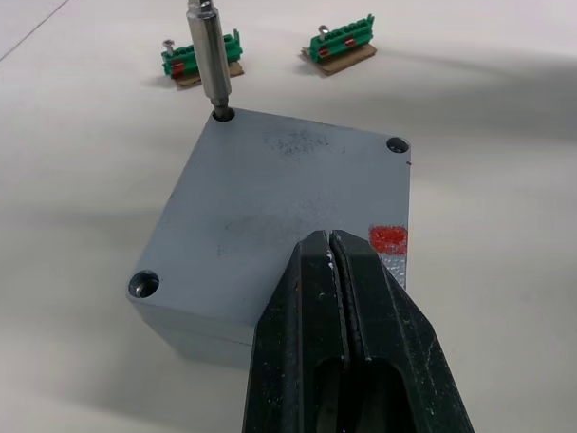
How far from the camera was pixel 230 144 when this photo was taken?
0.13 metres

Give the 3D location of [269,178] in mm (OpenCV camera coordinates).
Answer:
(-6, -12, 119)

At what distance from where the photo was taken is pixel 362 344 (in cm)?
6.0

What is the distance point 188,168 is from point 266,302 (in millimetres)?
51

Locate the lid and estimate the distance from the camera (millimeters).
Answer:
(272,191), 115 millimeters

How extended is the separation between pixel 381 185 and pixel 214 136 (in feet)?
0.19

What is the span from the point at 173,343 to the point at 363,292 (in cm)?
7.8

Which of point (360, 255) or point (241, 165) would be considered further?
point (241, 165)

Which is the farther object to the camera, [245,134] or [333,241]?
[245,134]

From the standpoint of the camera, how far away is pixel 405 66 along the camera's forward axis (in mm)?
247

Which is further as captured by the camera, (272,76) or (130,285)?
(272,76)

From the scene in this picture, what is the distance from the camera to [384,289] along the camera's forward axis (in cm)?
7.0

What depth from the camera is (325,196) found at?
0.12m

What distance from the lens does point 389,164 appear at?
12.4 centimetres

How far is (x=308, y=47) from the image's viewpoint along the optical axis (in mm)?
250

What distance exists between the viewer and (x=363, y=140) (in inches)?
5.08

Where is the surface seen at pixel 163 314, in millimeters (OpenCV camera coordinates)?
(-33, 26, 97)

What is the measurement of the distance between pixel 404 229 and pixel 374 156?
29 mm
